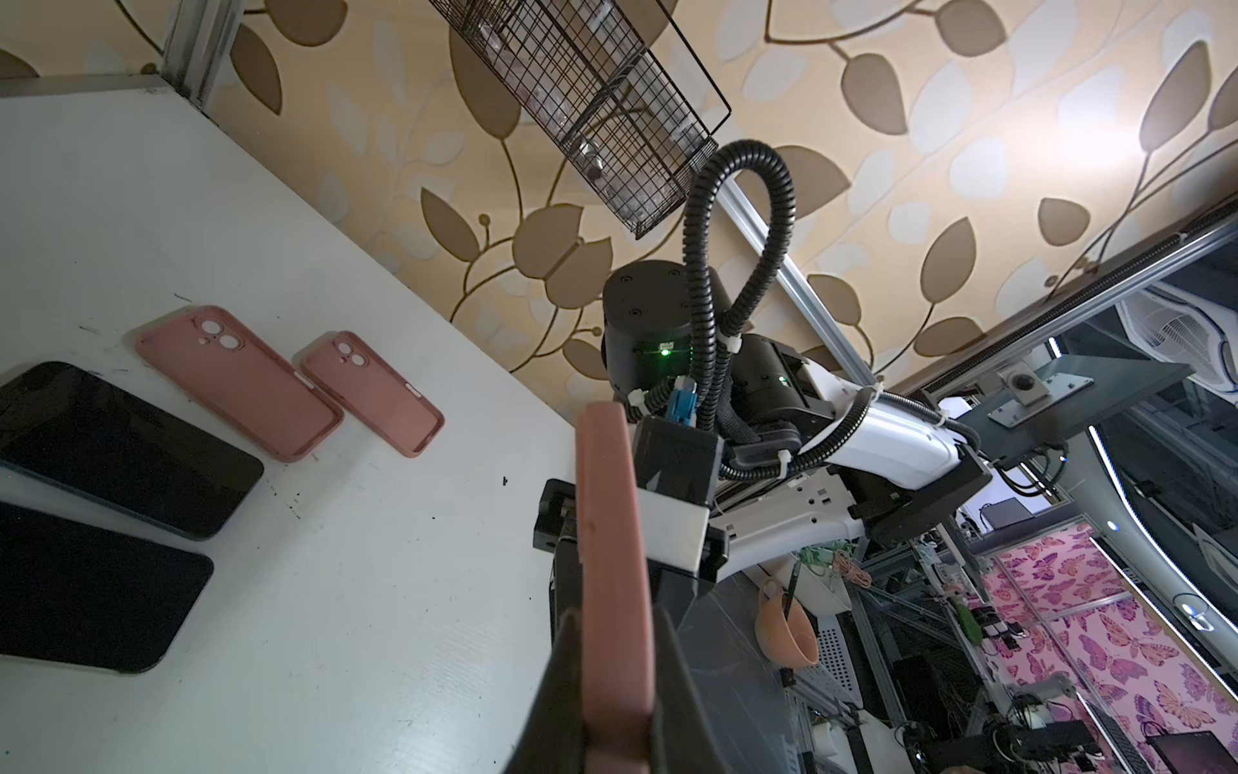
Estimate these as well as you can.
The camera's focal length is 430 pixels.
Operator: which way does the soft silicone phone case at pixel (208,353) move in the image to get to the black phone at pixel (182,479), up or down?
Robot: down
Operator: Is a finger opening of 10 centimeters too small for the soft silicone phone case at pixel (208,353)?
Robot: no
